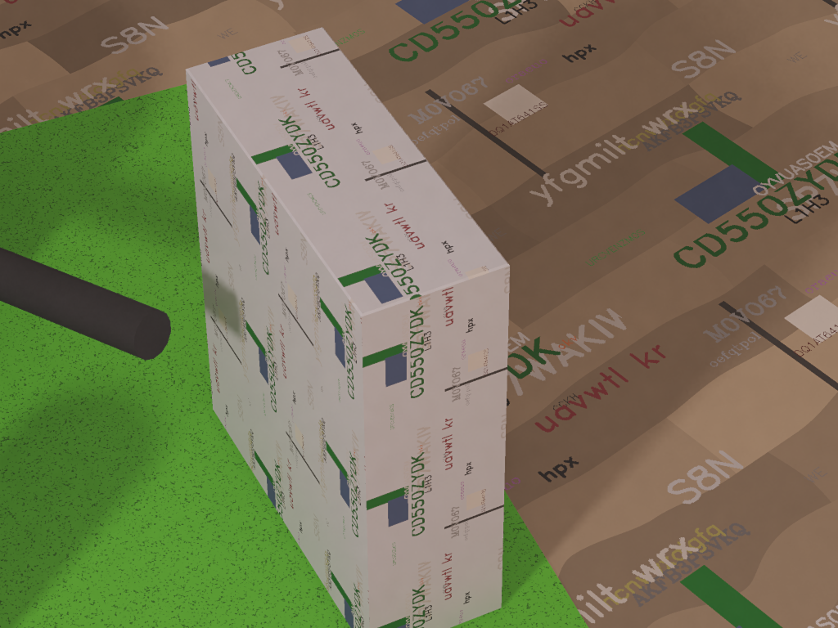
Work out how far the box @ (353,334) is from the spot at pixel (220,26).
49.0 cm.

From the camera's viewpoint, is the spot at pixel (474,586) closer in than the spot at pixel (220,26)? Yes or no?
Yes.

How far back from the lens is the box @ (353,334)?
104.9 cm.

How far would I have to move to get from the spot at pixel (392,353) to the spot at pixel (515,195) in a straight line?
35.6 cm.

What distance separates the spot at pixel (475,80) from the camera?
146.5 cm.

Work out how much farther the spot at pixel (515,195) lies from the camera than the spot at pixel (403,521) does.
27.4 cm.

Can you tell how far the spot at pixel (392,353) is from the camera?
105.4 cm.

